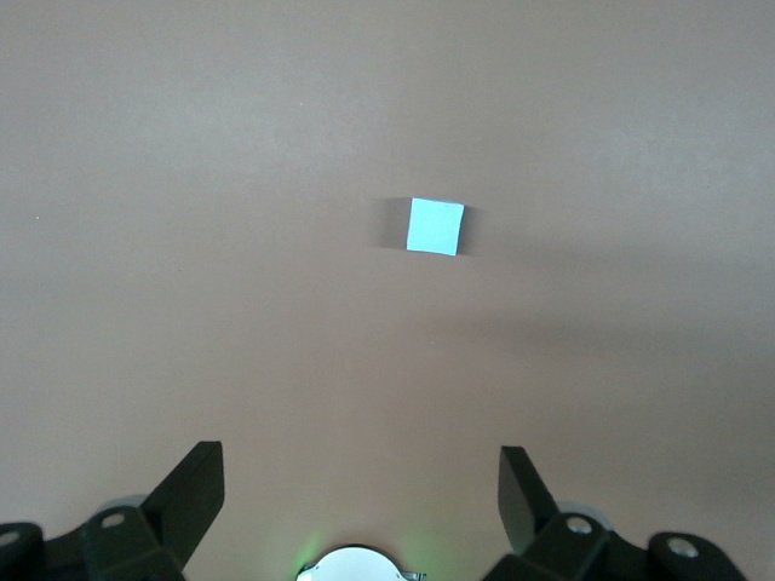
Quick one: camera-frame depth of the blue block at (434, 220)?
approx. 539 mm
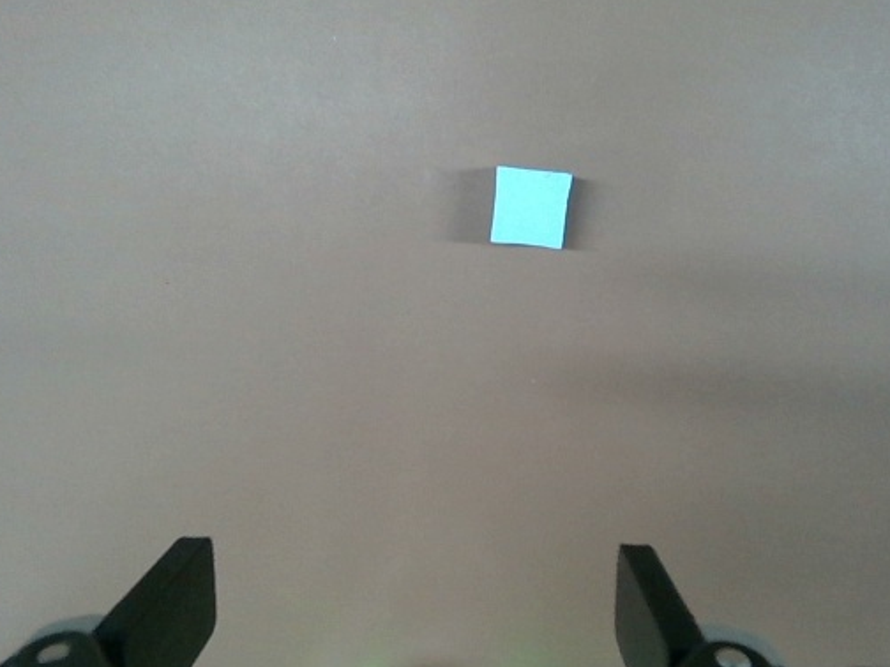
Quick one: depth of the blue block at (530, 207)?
approx. 538 mm
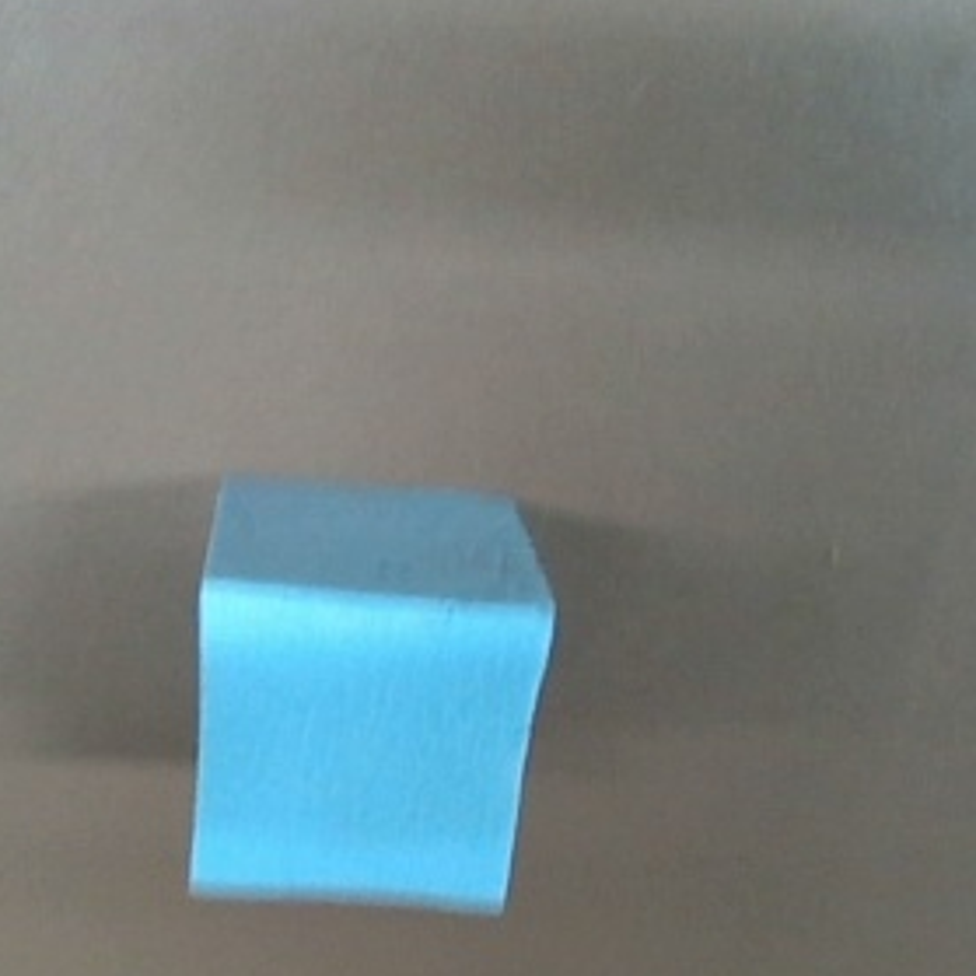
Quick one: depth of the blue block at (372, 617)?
approx. 219 mm
